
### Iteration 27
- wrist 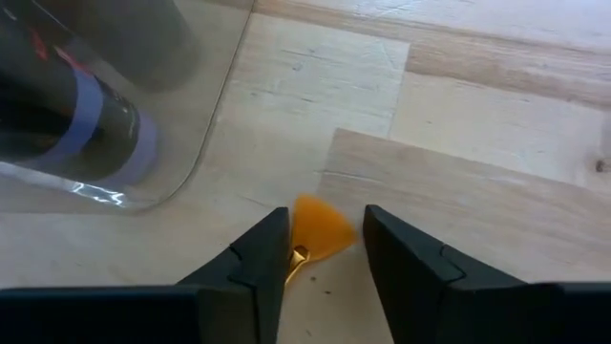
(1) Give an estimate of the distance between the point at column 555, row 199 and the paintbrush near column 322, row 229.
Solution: 78mm
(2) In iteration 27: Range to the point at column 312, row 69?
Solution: 118mm

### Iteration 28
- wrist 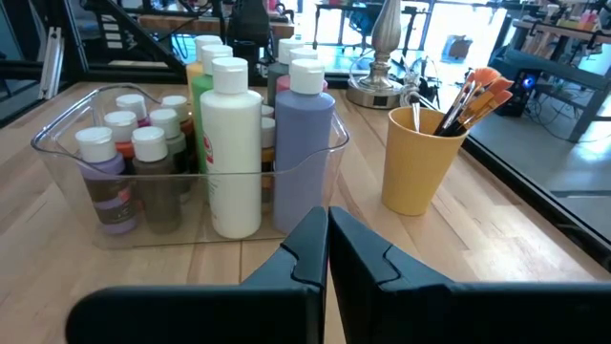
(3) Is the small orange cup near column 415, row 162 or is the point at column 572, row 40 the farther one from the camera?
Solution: The point at column 572, row 40
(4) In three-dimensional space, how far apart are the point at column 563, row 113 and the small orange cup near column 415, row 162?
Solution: 3704mm
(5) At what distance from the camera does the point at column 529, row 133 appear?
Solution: 2843mm

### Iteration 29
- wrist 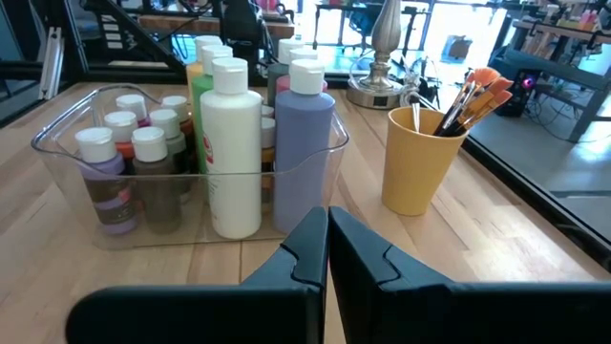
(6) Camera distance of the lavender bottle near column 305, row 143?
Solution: 253mm
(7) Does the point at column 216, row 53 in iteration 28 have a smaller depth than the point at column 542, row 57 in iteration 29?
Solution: Yes
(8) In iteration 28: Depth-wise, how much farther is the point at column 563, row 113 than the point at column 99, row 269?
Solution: 2761mm

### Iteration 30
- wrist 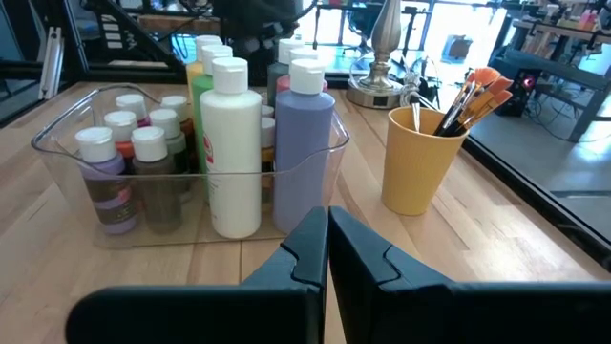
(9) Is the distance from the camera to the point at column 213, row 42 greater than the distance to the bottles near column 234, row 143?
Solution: Yes
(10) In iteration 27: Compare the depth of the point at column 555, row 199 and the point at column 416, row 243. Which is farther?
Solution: The point at column 555, row 199

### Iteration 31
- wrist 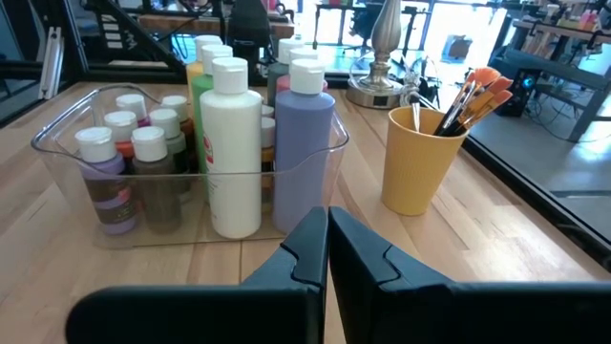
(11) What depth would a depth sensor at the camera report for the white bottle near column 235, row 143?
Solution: 245mm
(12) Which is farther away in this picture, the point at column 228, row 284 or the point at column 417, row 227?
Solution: The point at column 417, row 227
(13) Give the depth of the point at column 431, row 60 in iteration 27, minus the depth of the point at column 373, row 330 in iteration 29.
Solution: 52mm
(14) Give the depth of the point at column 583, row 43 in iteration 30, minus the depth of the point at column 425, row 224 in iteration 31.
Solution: 2578mm
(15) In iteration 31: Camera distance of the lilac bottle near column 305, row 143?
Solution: 253mm
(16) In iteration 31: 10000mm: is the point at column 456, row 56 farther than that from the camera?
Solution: No
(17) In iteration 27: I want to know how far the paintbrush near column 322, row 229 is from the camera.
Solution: 105mm
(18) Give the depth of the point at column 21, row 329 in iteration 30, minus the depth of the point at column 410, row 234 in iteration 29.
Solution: -111mm
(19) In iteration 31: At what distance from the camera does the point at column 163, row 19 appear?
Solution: 1660mm
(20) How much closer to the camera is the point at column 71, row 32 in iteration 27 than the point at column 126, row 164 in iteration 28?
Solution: 147mm
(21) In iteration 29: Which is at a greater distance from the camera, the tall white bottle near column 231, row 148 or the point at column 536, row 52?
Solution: The point at column 536, row 52
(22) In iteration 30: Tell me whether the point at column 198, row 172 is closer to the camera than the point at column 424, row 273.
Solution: No
